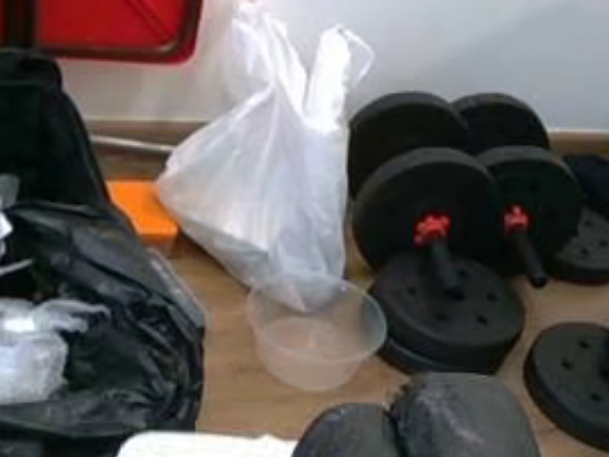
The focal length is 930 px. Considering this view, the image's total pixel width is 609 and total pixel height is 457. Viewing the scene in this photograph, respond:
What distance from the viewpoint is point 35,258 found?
0.829 meters

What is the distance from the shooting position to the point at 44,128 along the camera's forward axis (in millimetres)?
950

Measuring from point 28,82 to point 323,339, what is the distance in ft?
1.539

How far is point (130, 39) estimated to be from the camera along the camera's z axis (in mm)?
1223

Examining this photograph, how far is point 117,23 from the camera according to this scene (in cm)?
120.6

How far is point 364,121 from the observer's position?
131.9cm

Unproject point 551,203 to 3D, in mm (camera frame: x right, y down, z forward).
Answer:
(348, -35, 1284)

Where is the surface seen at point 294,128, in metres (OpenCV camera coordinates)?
(-0.011, -0.125, 1.169)

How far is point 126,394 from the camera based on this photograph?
0.760 meters

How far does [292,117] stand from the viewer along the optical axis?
1.171m

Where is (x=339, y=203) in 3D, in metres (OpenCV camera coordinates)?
(0.046, -0.031, 1.176)

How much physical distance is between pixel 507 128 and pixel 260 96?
1.353 feet

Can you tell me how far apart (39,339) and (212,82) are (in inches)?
25.79

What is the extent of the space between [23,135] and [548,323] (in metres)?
0.753

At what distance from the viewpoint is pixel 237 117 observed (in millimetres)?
1206

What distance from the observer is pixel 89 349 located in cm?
79.9
